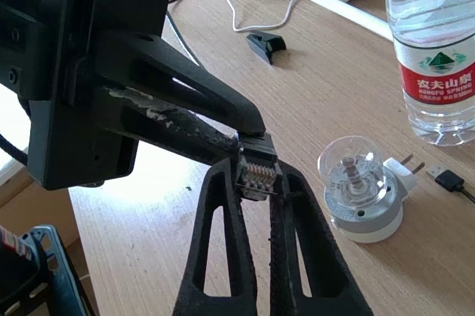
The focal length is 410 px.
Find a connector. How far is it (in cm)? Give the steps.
Position in the image: (450, 181)
Edges: (430, 168), (462, 189)
Size in pixels = sqrt((462 - 430)^2 + (189 - 168)^2) = 38 px
Actual size ≈ 3.1 cm
Depth = focal length * actual size / size in pixels = 410 * 3.1 / 38 = 33.4 cm
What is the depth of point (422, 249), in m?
0.318
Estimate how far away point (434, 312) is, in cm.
29.2
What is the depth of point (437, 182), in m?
0.338
